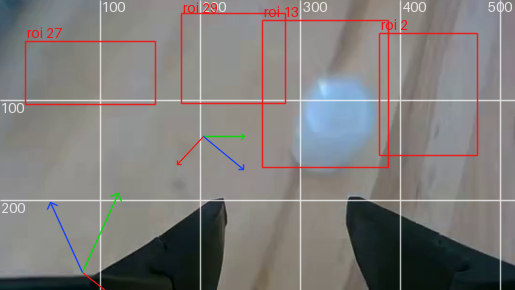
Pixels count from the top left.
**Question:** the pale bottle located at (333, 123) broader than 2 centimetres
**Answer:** Yes

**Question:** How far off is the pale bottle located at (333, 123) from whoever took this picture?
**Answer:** 19.5 centimetres

